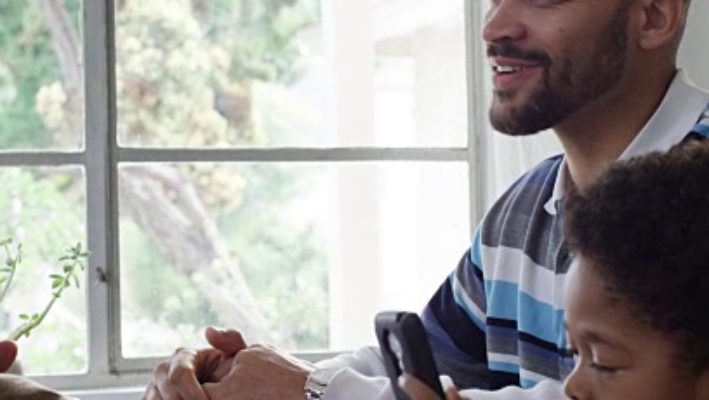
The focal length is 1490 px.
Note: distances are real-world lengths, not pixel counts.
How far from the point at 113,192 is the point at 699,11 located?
1.09 metres

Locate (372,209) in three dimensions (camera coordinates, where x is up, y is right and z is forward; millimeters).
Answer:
(-19, 35, 2890)

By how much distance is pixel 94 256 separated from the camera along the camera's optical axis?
8.79ft

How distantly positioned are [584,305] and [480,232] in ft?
2.56

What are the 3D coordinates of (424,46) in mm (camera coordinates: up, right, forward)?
(299, 137, 2911)

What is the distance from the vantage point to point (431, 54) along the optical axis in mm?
2919

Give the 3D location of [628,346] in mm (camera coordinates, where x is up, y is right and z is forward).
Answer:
(-106, 197, 1077)

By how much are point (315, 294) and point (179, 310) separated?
27 cm

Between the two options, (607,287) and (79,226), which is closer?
(607,287)

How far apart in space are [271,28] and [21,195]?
0.56 meters

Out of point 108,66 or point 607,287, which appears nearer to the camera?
point 607,287

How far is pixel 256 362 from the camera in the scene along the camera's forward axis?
5.24 ft

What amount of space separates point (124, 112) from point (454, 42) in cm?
67

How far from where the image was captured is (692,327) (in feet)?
3.47

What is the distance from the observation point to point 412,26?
2.90m

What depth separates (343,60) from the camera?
2866 mm

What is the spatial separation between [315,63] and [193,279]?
472mm

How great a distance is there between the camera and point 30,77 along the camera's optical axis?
271 cm

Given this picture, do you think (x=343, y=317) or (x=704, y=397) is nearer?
(x=704, y=397)

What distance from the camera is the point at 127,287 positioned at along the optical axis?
2.71 m

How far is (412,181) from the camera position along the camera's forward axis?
9.57 feet
